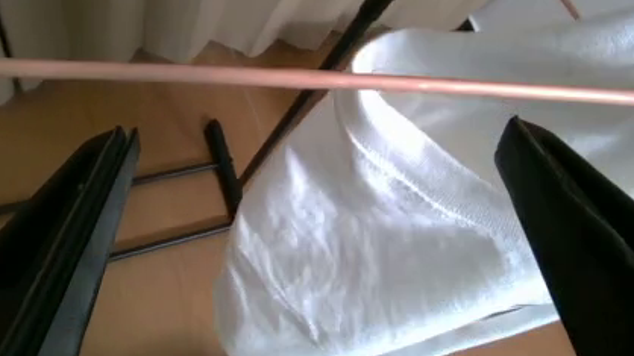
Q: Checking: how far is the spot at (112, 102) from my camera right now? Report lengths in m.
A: 1.212 metres
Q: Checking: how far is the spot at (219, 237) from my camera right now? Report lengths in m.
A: 1.200 metres
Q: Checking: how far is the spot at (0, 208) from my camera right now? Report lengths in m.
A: 1.015 metres
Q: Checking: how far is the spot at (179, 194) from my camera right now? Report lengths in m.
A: 1.199 metres
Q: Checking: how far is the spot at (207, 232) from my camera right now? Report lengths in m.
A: 1.183 metres
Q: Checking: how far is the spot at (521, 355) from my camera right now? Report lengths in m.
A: 1.399 metres
